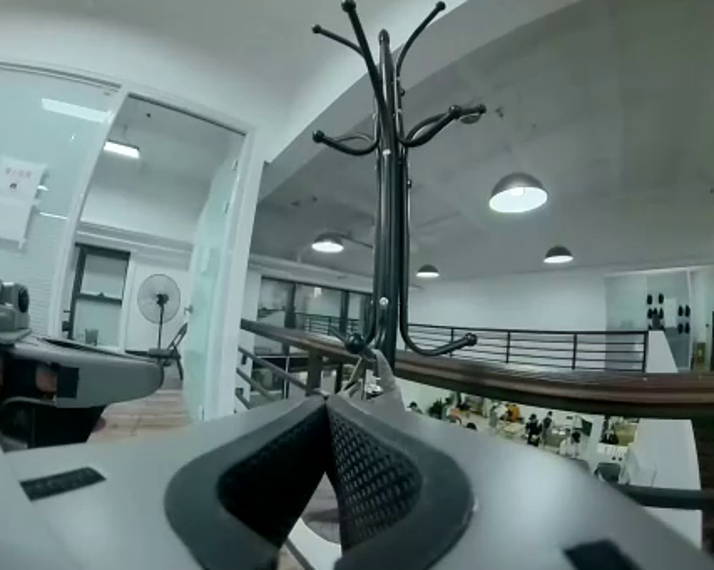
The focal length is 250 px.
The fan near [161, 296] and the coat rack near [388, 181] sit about fourteen feet from each other.
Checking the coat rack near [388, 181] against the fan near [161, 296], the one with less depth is the coat rack.
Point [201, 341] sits five feet from the camera.
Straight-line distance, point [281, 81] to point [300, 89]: one foot.
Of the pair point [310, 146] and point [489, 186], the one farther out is point [489, 186].
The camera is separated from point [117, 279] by ten feet.
